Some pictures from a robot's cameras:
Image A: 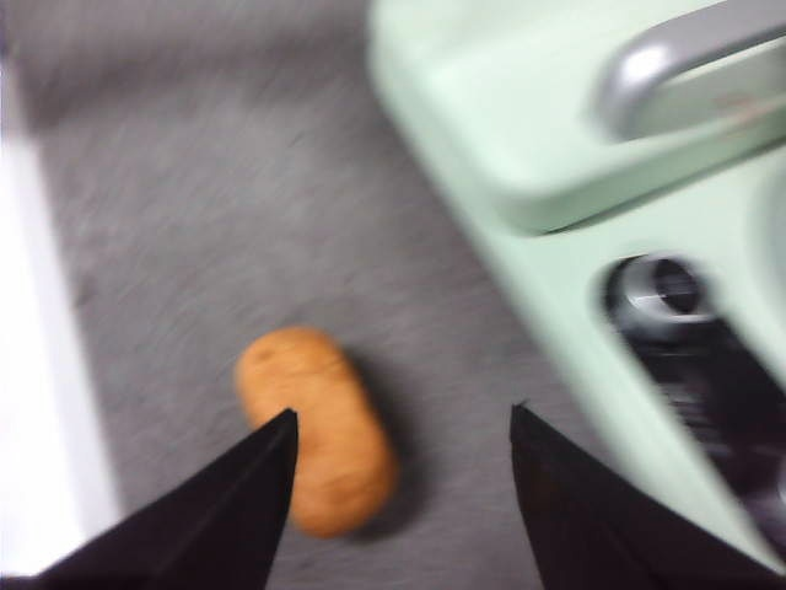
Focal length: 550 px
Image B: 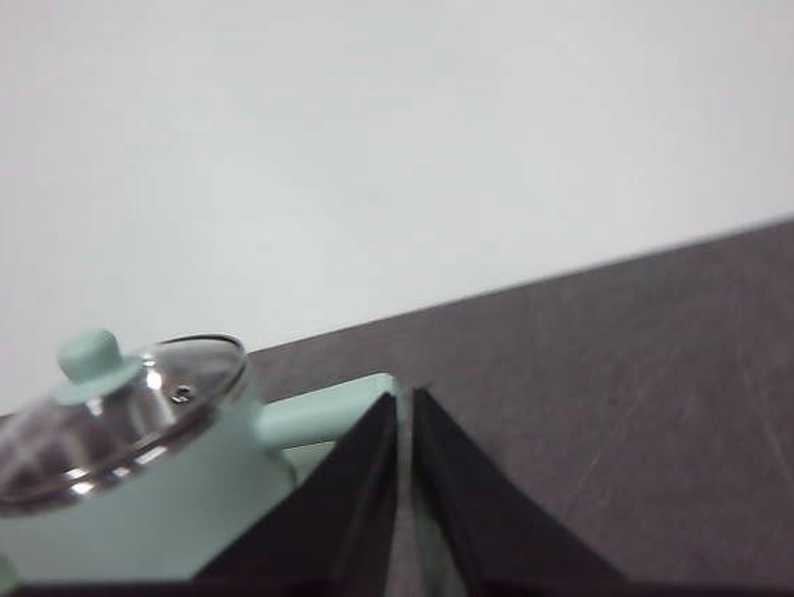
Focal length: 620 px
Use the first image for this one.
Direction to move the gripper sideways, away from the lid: left.
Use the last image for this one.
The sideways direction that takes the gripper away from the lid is right.
